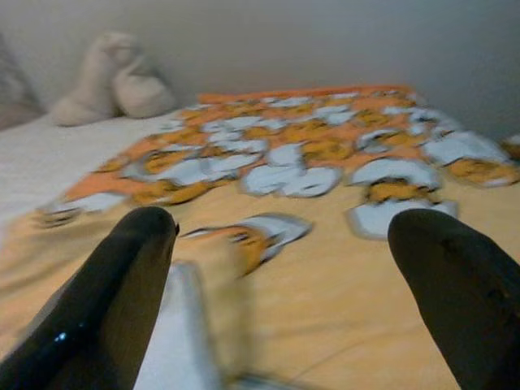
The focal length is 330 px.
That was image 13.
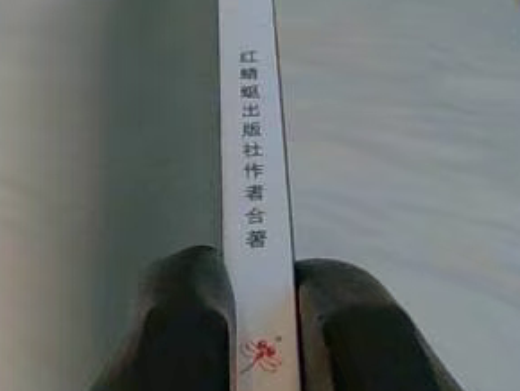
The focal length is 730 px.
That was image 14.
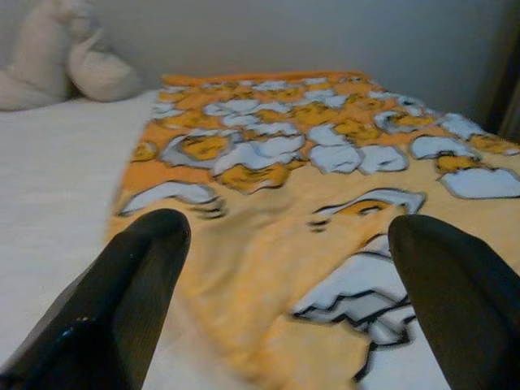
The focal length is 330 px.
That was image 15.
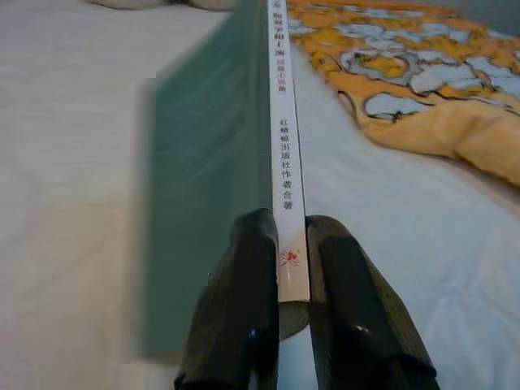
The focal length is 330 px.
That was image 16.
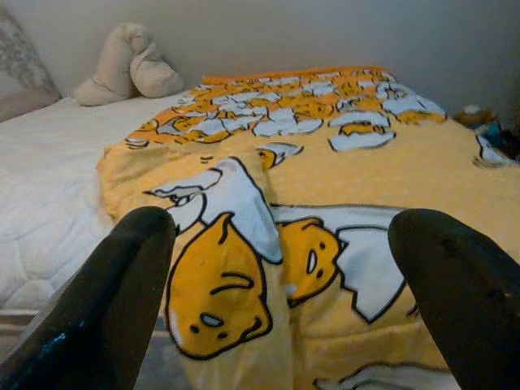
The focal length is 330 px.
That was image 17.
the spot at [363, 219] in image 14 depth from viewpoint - 42.1 cm.
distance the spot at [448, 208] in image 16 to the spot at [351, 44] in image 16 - 59.2 cm.
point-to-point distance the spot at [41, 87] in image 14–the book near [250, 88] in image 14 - 40.0 cm.
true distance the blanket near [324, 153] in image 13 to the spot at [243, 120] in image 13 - 41.0 cm.
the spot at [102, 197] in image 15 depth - 55.0 cm.
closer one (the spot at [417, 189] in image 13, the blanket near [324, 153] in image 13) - The spot at [417, 189] in image 13.
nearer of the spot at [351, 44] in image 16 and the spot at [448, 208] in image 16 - The spot at [448, 208] in image 16.
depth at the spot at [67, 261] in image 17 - 47.9 cm.
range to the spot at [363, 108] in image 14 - 52.8 cm.
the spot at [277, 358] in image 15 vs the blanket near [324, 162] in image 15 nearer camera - The spot at [277, 358] in image 15.
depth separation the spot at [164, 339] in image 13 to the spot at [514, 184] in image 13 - 23.5 cm.
